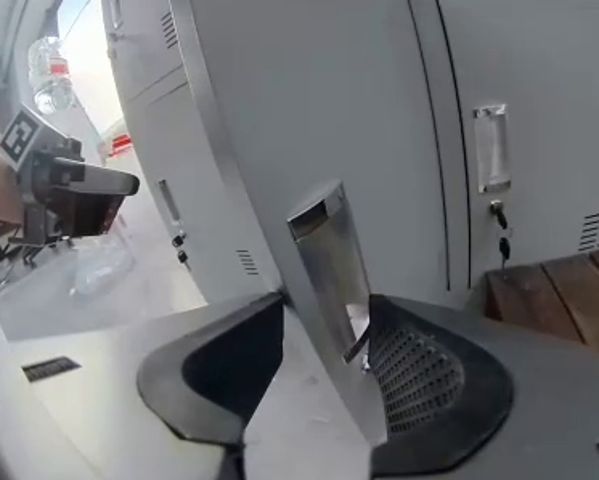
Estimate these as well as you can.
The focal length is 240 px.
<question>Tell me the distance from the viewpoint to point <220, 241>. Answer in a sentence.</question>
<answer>I'd say 50.6 cm.</answer>
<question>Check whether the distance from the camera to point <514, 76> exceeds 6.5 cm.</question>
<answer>yes</answer>
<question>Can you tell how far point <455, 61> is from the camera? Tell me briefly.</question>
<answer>17.8 cm from the camera.</answer>
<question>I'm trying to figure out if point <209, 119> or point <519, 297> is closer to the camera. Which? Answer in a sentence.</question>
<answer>Point <209, 119> is closest.</answer>
